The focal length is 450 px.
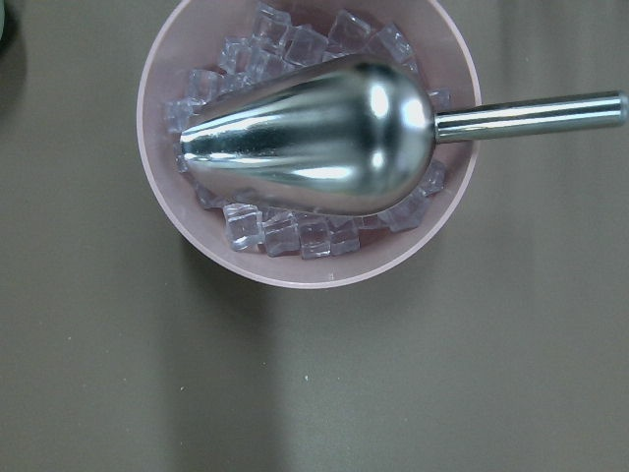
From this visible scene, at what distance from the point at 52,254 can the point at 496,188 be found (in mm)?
354

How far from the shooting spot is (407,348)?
35.7cm

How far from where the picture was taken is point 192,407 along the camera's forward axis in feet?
1.171

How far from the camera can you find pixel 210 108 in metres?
0.276

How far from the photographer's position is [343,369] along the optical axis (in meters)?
0.357

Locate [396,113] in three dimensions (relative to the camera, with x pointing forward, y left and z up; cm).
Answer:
(24.4, -4.3, 6.5)

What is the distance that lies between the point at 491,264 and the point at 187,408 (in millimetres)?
265

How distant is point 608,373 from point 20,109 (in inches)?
20.05

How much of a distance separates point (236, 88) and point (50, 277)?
212 mm

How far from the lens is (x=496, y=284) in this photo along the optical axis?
35.8 centimetres

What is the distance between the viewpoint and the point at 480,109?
24.5cm

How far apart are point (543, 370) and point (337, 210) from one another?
0.731 feet

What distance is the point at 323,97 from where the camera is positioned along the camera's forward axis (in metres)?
0.251

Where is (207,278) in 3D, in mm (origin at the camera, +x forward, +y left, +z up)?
(357, 85, -35)

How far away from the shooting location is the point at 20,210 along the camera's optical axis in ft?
1.173

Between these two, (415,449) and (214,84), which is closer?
(214,84)

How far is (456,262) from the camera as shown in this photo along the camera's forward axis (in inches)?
14.08

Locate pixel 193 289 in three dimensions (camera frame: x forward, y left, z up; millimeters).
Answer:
(357, 96, -43)

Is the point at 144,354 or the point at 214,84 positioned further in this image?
the point at 144,354

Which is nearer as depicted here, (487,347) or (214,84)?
(214,84)

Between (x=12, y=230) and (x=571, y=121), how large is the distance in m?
0.395
